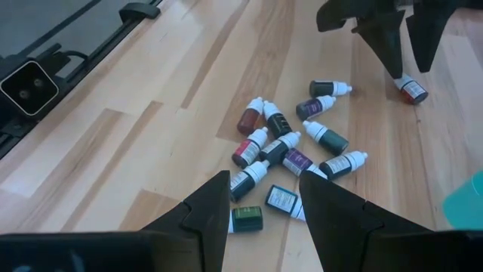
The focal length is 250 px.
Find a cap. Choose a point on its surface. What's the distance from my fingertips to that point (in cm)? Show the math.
Where the fingertips would meet: pixel (265, 179), depth ≈ 10.9 cm
Cap: pixel (315, 128), depth ≈ 24.6 cm
Ahead = object depth - fingertip depth = 24.6 - 10.9 = 13.7 cm
Right of the fingertips ≈ 6.3 cm
Down from the fingertips ≈ -2.7 cm
Distance = sqrt(ahead^2 + right^2 + down^2) = sqrt(13.7^2 + 6.3^2 + (-2.7)^2) = 15.3 cm
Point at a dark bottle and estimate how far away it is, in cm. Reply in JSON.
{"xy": [277, 123], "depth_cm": 24.8}
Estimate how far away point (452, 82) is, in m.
0.318
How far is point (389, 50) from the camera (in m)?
0.273
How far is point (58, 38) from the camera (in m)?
1.704
